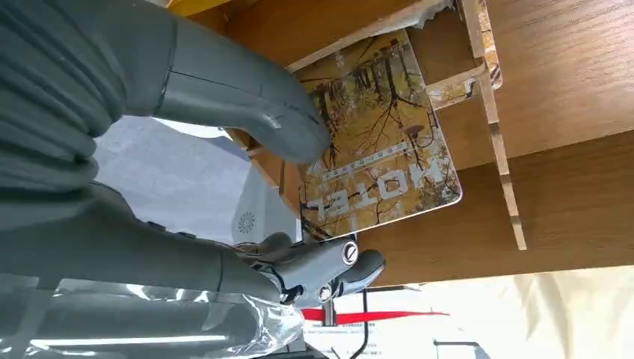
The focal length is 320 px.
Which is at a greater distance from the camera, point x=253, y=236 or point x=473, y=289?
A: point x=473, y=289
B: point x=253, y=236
B
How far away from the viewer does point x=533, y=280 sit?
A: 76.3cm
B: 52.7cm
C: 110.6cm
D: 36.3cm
B
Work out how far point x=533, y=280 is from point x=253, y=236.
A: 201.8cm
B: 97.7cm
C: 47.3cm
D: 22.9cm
B
